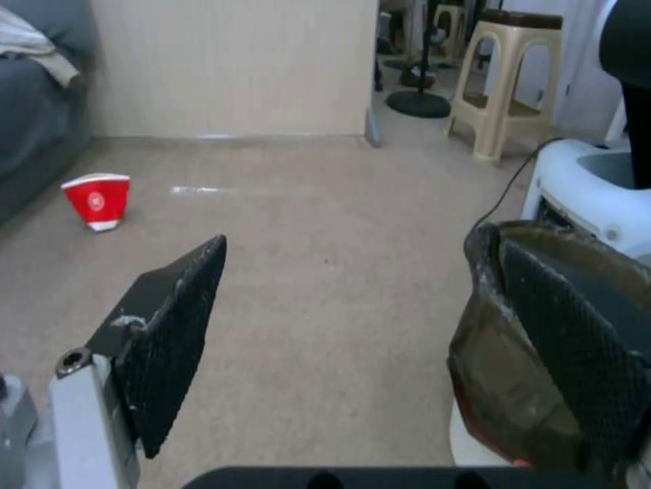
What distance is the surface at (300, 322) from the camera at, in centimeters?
69.7 centimeters

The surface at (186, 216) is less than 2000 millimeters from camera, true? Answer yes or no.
yes

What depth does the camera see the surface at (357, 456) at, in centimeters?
49.8 centimeters

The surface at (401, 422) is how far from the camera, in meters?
0.550 meters

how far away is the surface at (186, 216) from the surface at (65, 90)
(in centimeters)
53.2 centimeters

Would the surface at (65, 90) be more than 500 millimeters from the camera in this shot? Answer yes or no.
yes

